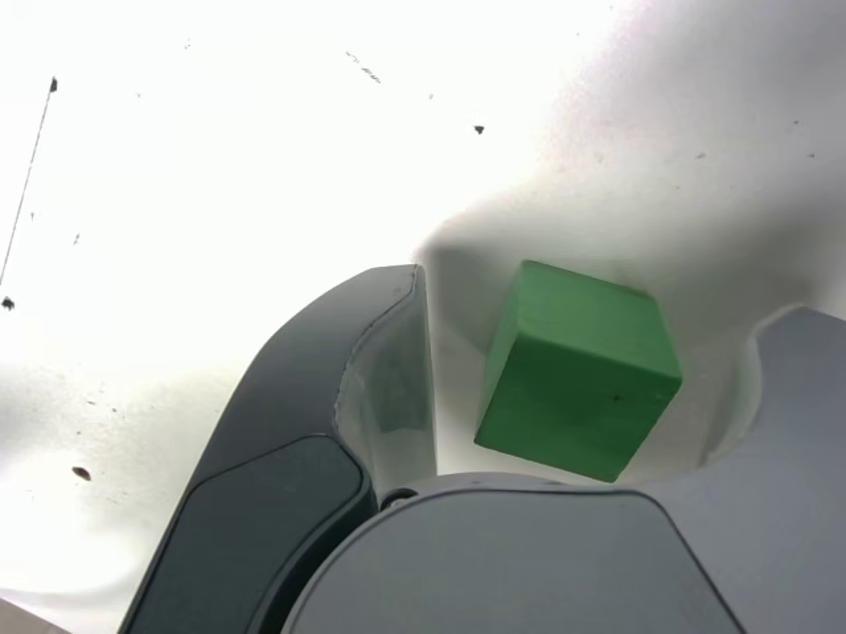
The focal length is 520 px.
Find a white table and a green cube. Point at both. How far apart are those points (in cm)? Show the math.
White table: at (200, 160), depth ≈ 15.6 cm
Green cube: at (578, 374), depth ≈ 12.1 cm
Gap across the image ≈ 12.1 cm
Depth gap = 15.6 - 12.1 = 3.5 cm
Total distance = sqrt(gap across the image^2 + depth gap^2) = sqrt(12.1^2 + 3.5^2) = 12.6 cm
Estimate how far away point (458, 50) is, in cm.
12.6
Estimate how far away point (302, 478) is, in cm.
7.1
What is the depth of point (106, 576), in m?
0.331
